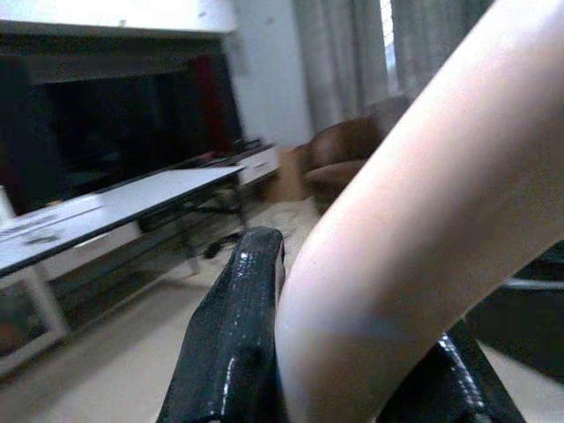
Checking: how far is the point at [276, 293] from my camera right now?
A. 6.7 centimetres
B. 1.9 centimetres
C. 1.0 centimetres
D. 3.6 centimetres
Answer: A
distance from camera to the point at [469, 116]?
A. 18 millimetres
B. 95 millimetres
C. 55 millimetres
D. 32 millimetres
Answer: C
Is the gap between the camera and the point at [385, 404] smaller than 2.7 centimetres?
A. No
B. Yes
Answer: A
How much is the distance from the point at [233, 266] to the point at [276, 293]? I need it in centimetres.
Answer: 1.1 centimetres.
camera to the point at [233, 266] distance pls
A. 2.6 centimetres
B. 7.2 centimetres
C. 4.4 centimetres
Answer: B
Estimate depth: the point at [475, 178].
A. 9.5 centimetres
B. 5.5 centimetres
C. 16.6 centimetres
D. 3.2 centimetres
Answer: B
